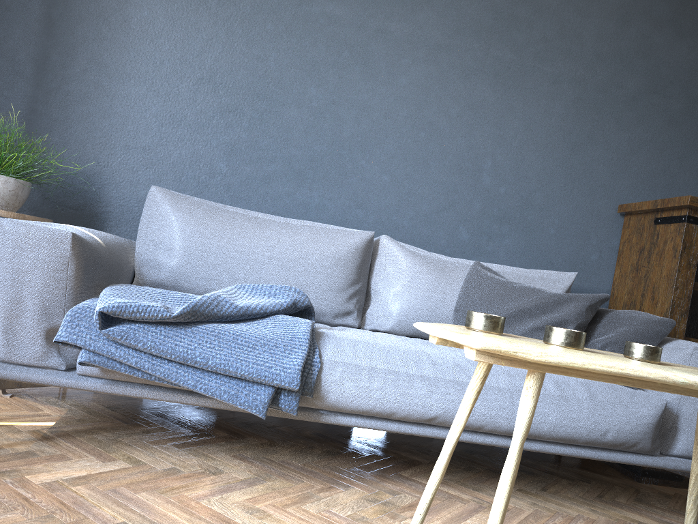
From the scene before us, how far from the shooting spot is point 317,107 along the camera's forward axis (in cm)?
258

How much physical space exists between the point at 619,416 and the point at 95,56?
7.56ft

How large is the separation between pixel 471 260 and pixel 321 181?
72 cm

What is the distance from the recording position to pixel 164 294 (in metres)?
1.77

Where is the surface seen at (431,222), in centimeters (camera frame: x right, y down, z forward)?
(37, -22, 269)

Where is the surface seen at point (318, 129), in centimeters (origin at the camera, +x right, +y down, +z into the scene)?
(-13, -61, 258)

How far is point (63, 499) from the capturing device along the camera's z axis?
4.38 feet

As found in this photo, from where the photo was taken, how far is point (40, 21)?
7.74ft

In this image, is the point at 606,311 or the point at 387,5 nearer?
the point at 606,311

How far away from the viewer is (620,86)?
2.85 meters

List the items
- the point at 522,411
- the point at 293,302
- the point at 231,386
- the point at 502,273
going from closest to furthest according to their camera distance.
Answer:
the point at 522,411
the point at 231,386
the point at 293,302
the point at 502,273

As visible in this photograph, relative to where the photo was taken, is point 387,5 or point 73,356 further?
point 387,5

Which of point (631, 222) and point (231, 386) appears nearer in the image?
point (231, 386)

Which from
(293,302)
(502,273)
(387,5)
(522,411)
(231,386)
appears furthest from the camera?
(387,5)

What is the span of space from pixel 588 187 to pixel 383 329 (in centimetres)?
129

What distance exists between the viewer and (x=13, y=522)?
1.20 metres

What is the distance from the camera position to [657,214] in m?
2.63

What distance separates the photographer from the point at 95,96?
2.41m

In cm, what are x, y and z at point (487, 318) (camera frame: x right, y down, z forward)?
(25, 8, 109)

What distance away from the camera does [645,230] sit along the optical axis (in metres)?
2.69

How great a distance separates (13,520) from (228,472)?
0.60 meters

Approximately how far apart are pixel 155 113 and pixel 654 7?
2.36m

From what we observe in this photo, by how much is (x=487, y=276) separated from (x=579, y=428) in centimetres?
66
